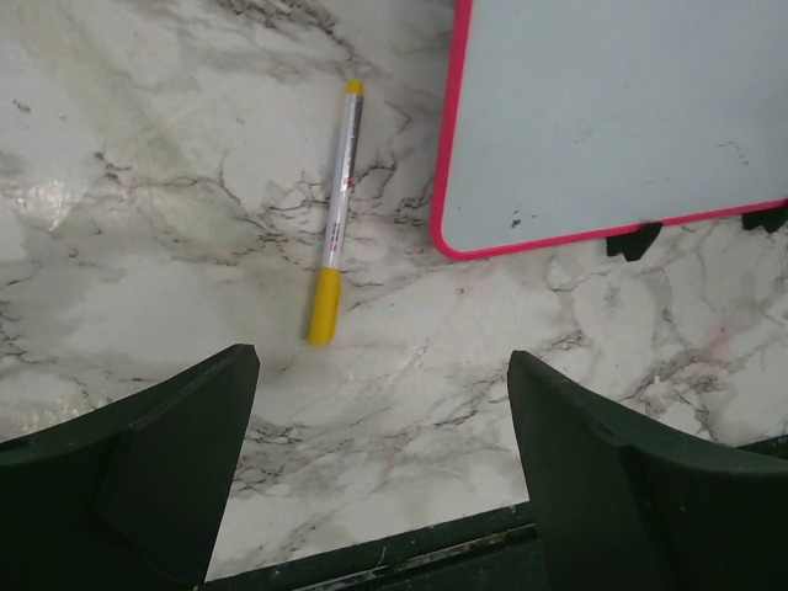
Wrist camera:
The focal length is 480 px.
Question: Robot, how far forward along the gripper's axis is the whiteboard at (606, 117) from your fingertips?
Answer: 15.3cm

Question: If the gripper were to line up with the whiteboard at (606, 117), would it shift left or right?
Answer: right

Question: Tell the distance of the fingers tips to the small yellow cap at (329, 286).
Answer: 11.5cm

